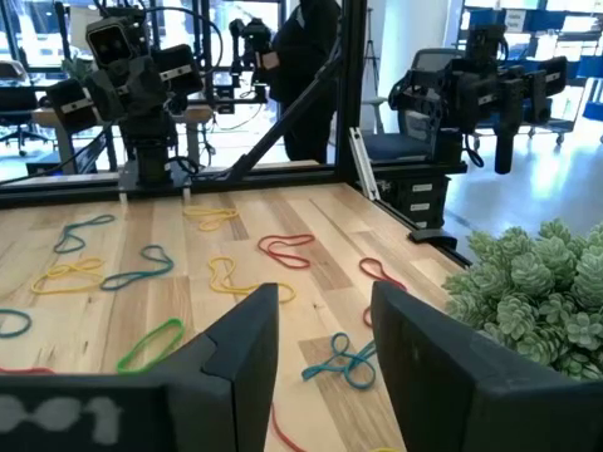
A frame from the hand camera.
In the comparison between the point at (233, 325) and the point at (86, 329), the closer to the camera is the point at (233, 325).
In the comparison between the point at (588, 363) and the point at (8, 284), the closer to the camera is the point at (588, 363).
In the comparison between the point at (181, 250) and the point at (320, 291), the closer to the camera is the point at (320, 291).
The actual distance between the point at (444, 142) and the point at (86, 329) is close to 29.7 inches.
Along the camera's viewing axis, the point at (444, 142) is 34.1 inches out.
